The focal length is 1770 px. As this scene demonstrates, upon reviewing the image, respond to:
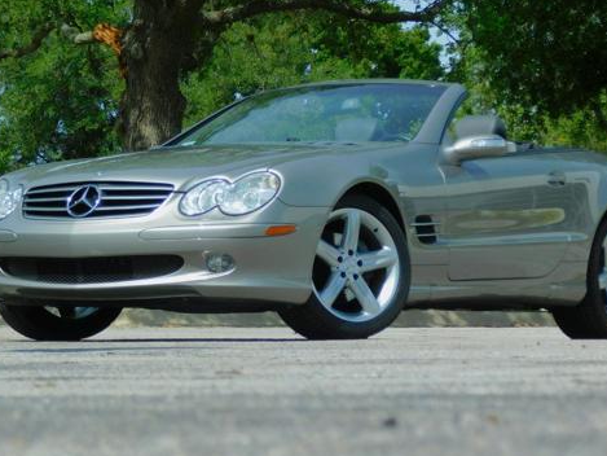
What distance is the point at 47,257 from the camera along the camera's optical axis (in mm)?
9356

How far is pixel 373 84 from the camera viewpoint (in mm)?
10666

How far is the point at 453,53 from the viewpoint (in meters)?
27.5

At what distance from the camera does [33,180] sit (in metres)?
9.66

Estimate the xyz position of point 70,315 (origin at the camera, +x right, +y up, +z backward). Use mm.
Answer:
(-1421, -533, -10831)

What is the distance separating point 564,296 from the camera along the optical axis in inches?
416

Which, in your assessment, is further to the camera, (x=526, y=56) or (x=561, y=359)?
(x=526, y=56)

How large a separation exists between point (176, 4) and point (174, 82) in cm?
107

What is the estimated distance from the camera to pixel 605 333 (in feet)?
35.6

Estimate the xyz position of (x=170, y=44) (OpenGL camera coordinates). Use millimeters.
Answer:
(-1800, 2473, -23919)

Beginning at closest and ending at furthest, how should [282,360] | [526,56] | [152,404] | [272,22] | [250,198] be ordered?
1. [152,404]
2. [282,360]
3. [250,198]
4. [526,56]
5. [272,22]

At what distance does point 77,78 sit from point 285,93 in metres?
39.4

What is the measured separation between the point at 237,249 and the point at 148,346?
0.68 metres

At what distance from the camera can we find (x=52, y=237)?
928cm

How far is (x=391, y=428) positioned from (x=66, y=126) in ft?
160

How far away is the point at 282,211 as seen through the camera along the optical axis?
897cm

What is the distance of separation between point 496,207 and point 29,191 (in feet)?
8.73

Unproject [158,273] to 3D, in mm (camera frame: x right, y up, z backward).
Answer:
(-740, -234, -9056)

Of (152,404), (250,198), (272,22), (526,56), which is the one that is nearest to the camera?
(152,404)

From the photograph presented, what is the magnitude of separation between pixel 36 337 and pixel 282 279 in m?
2.22

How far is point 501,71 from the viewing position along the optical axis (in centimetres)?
2394

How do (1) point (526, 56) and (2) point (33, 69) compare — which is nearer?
(1) point (526, 56)
